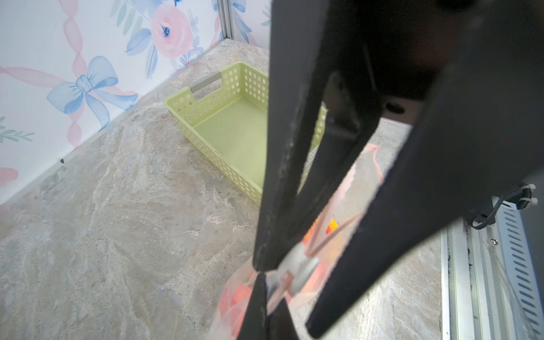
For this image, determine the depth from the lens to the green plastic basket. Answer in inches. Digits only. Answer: 17.8
